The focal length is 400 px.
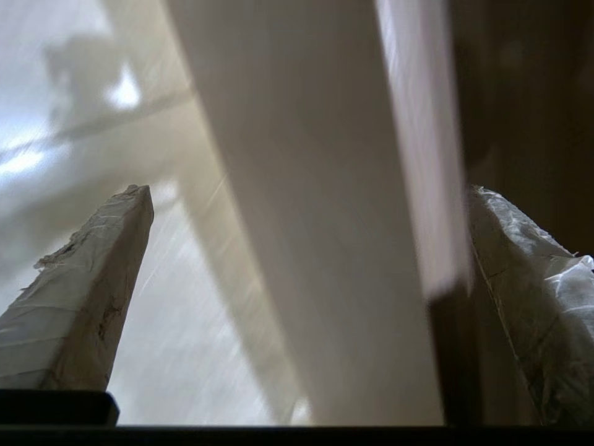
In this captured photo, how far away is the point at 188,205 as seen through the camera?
1.610 feet

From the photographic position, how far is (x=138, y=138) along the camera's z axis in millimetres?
448

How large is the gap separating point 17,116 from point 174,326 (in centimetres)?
31.5

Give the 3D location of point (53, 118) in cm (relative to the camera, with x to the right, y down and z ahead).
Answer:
(-26.2, -11.2, 41.9)

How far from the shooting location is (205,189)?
19.25 inches

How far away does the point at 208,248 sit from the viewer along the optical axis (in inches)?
20.41

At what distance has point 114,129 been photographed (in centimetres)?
43.8

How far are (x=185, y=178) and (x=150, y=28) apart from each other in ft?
0.536

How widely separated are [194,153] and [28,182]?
18.6 cm

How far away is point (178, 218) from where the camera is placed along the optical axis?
1.618 feet

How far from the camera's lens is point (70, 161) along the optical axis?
1.434 feet

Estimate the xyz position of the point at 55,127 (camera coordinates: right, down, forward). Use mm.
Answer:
(-262, -104, 422)

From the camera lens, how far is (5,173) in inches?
16.69

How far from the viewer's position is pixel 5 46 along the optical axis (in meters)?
0.386

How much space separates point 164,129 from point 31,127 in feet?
0.451

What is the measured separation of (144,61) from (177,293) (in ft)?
0.941

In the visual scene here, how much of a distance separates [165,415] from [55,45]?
0.513 metres

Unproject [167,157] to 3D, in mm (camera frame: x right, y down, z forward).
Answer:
(-152, -76, 464)
